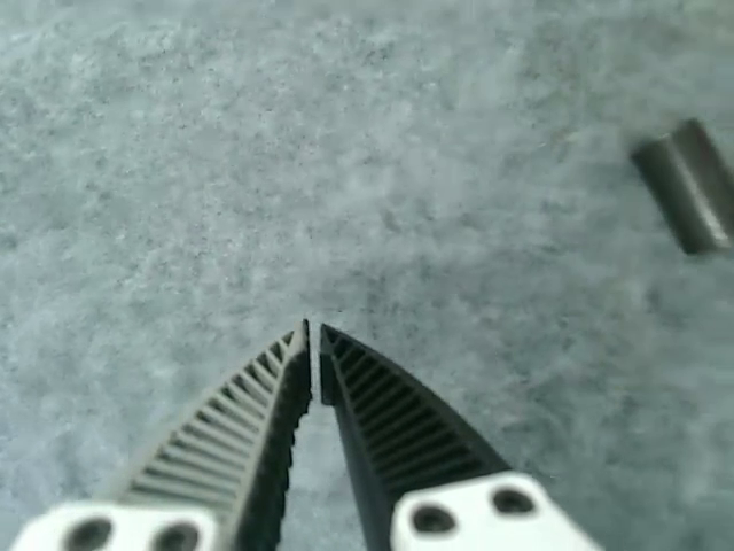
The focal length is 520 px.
> How far from the camera would you say the spot at pixel (x=404, y=171) is? No need to be exact.
7in
> How far from the camera would you say the spot at pixel (x=590, y=347) is? No need to be exact.
7in
> Distance between the spot at pixel (x=590, y=347) and the spot at pixel (x=404, y=171) please
No need to be exact.
3in
